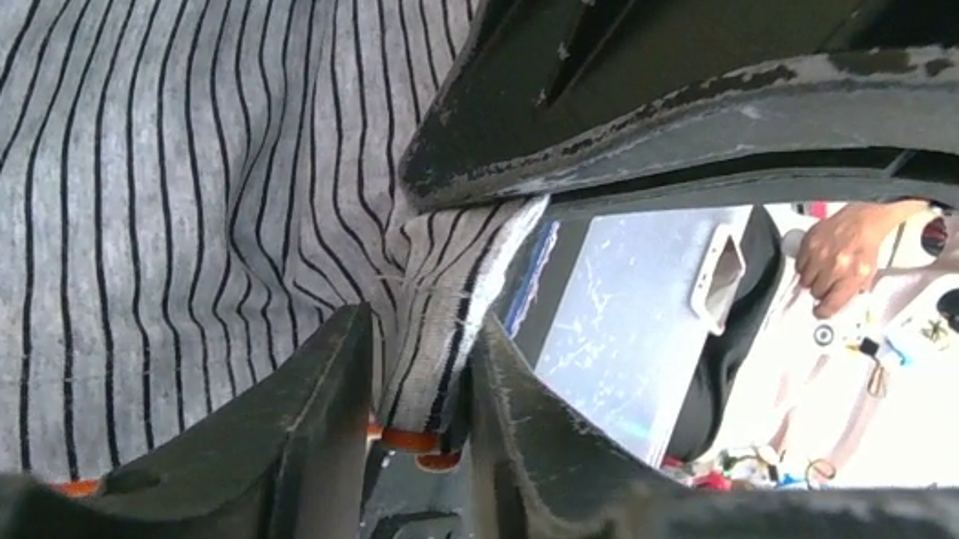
the striped cloth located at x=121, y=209 from gripper fingertips = 2.7 inches
